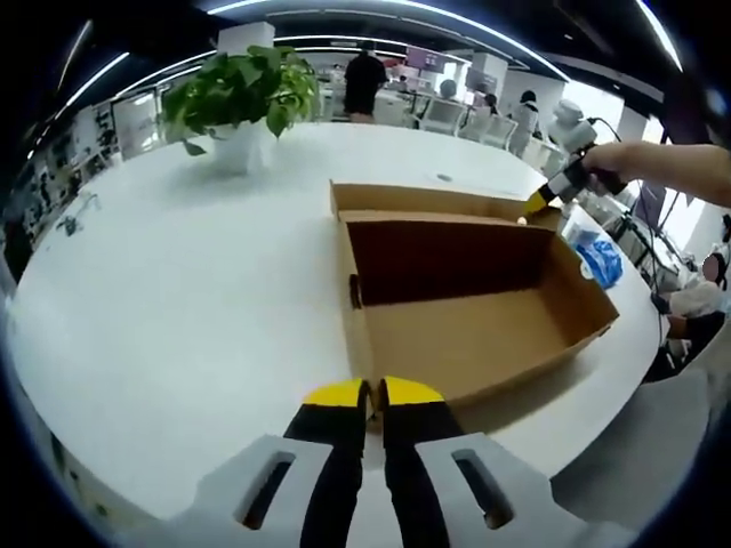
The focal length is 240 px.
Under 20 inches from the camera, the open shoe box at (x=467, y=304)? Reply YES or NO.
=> YES
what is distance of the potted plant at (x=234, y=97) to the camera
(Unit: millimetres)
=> 290 millimetres
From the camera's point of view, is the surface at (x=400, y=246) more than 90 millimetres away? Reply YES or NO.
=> YES
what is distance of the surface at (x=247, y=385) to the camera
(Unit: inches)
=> 6.9 inches
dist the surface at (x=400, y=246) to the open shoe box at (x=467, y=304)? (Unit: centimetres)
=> 10.2 centimetres
